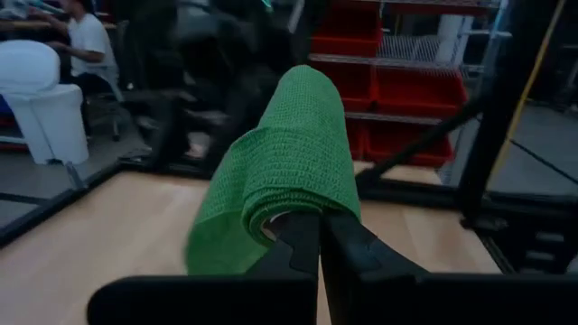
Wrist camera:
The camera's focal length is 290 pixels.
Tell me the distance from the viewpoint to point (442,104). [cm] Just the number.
183.1
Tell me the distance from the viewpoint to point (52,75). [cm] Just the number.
208.1
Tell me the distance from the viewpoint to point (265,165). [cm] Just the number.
11.2
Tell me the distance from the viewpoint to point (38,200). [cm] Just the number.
185.9
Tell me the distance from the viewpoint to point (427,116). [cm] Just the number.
180.3
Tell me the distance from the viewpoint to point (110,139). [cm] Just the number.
280.1
